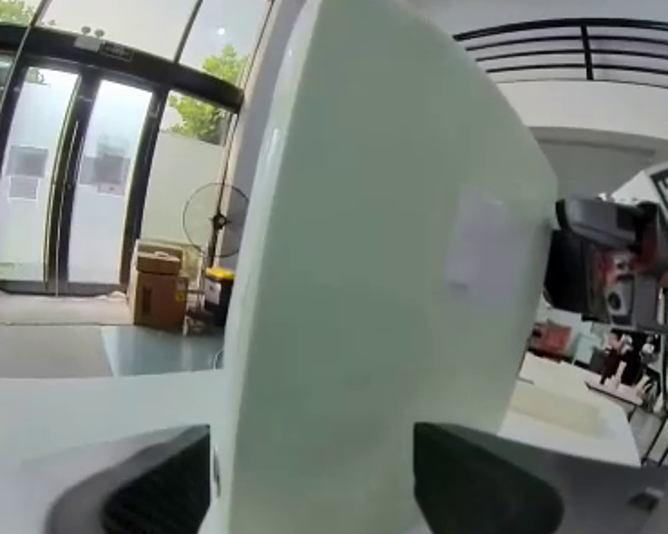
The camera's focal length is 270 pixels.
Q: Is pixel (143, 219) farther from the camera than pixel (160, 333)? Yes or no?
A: Yes.
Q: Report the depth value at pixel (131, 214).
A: Roughly 248 cm from the viewpoint.
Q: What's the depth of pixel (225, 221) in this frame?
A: About 268 cm from the camera.
